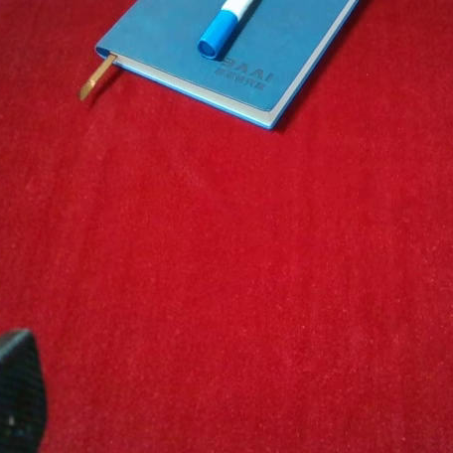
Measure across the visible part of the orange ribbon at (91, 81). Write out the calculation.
Actual span ≈ 4.4 cm
Endpoints: (79, 98), (113, 53)
Span in the image = sqrt((113 - 79)^2 + (98 - 53)^2) = 56 px
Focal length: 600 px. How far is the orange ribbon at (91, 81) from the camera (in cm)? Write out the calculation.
Depth = focal length * actual span / span in the image = 600 * 4.4 / 56 = 47.1 cm
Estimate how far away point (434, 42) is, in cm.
49.4
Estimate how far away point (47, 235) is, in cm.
42.1
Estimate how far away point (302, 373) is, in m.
0.351
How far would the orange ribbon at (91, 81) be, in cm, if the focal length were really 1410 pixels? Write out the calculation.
Depth = focal length * actual span / span in the image = 1410 * 4.4 / 56 = 110.8 cm
